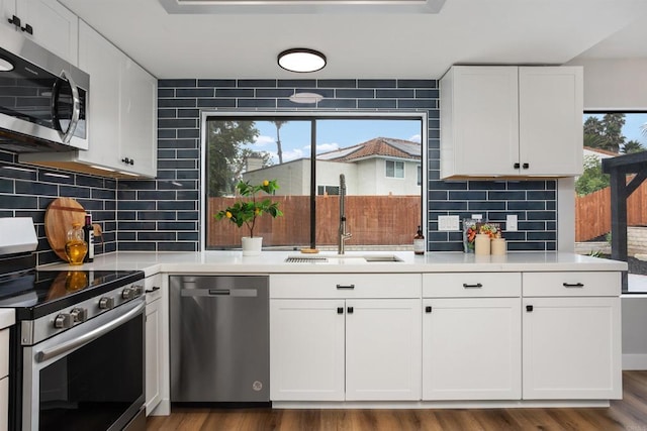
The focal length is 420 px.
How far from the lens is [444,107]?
9.65ft

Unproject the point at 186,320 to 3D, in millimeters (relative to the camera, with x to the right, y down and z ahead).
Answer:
(-791, 607, 2400)

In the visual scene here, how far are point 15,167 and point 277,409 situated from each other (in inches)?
76.1

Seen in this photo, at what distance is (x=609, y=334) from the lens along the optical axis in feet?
7.89

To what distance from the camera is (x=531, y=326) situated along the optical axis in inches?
94.9

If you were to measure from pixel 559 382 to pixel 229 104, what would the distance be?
110 inches

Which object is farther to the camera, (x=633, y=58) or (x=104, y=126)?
(x=633, y=58)

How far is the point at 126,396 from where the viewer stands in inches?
74.9

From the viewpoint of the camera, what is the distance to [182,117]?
3.05m

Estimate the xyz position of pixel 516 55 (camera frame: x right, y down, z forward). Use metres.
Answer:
(1.21, -1.01, 2.62)

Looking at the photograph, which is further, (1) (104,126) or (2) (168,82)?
(2) (168,82)

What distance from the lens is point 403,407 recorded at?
8.09 feet

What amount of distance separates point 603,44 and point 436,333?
7.32 feet

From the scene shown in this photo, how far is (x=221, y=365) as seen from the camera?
7.89ft

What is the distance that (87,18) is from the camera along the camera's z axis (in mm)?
2100

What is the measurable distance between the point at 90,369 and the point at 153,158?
1702 millimetres

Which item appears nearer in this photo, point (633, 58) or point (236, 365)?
point (236, 365)

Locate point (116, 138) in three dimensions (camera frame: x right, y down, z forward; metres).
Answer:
(-1.19, -0.44, 2.39)

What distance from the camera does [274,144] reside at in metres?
3.19

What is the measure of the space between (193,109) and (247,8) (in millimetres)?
1232

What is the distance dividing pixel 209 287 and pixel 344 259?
0.88 m
